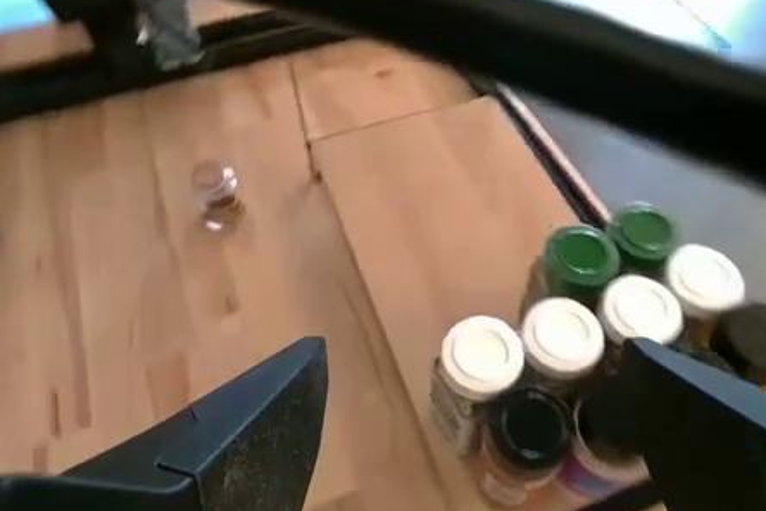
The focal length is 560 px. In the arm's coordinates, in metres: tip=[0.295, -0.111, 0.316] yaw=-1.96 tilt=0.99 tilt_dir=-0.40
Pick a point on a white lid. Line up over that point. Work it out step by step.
White lid: pixel (561, 328)
Going straight down, the gripper lands: below the image
Error right in the image ≈ 0.068 m
Error up in the image ≈ 0.106 m
Image right, in the arm's axes = (cos(yaw), sin(yaw)) = (cos(-1.96), sin(-1.96)) = (-0.379, -0.925)
Image up, in the arm's axes = (-sin(yaw), cos(yaw)) = (0.925, -0.379)
Move = error right · image right + error up · image up = 0.068 · (-0.379, -0.925) + 0.106 · (0.925, -0.379) = (0.072, -0.103) m
Goal = tip + move = (0.295, -0.111) + (0.072, -0.103) = (0.367, -0.214) m
Length of the move = √(0.072² + (-0.103)²) = 0.126 m
Lined up already (within 0.02 m)? 0.126 ≥ 0.02, so no
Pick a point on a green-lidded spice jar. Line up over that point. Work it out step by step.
Green-lidded spice jar: pixel (577, 264)
Going straight down, the gripper lands: below the image
Error right in the image ≈ 0.083 m
Error up in the image ≈ 0.149 m
Image right, in the arm's axes = (cos(yaw), sin(yaw)) = (cos(-1.96), sin(-1.96)) = (-0.379, -0.925)
Image up, in the arm's axes = (-sin(yaw), cos(yaw)) = (0.925, -0.379)
Move = error right · image right + error up · image up = 0.083 · (-0.379, -0.925) + 0.149 · (0.925, -0.379) = (0.106, -0.133) m
Goal = tip + move = (0.295, -0.111) + (0.106, -0.133) = (0.401, -0.244) m
Length of the move = √(0.106² + (-0.133)²) = 0.170 m
Lined up already (within 0.02 m)? 0.170 ≥ 0.02, so no
